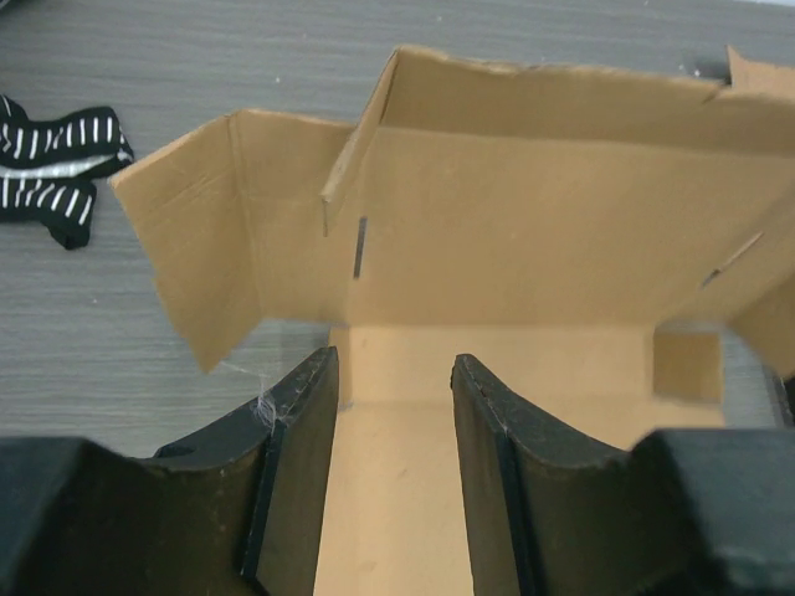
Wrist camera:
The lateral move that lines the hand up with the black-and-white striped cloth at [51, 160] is 25.4cm left.
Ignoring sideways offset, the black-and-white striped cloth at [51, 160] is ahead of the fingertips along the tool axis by 22.2cm.
